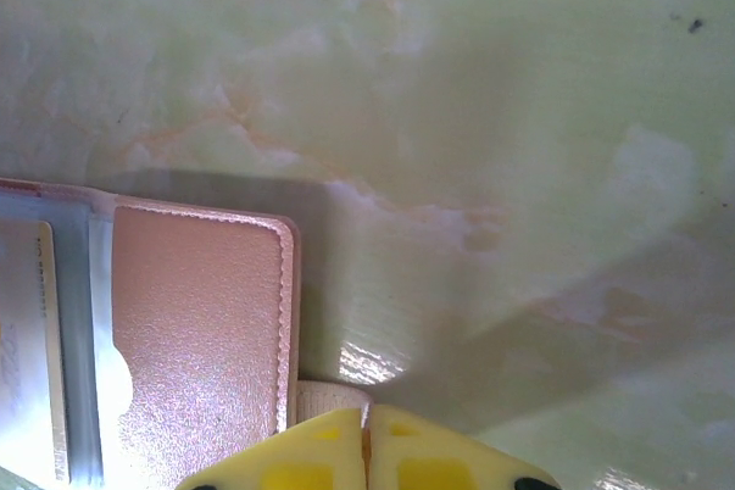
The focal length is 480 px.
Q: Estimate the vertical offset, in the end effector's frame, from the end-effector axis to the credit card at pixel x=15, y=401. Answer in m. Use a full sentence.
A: For the arm to point straight at the credit card at pixel x=15, y=401, its up/down shift in the gripper's own frame is 0.032 meters down.
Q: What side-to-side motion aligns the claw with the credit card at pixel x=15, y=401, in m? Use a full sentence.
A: Centering the tool tip on the credit card at pixel x=15, y=401 calls for a sideways translation of 0.106 meters to the left.
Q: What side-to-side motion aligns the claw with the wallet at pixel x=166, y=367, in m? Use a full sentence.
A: Centering the tool tip on the wallet at pixel x=166, y=367 calls for a sideways translation of 0.050 meters to the left.
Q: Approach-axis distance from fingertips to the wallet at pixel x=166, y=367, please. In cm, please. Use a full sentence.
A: Along the tool axis, the wallet at pixel x=166, y=367 sits beyond the tool tip by 2.6 centimeters.
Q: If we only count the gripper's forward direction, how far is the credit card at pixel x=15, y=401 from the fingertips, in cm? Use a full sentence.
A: The gripper's remaining advance to be level with the credit card at pixel x=15, y=401 is 4.1 centimeters.
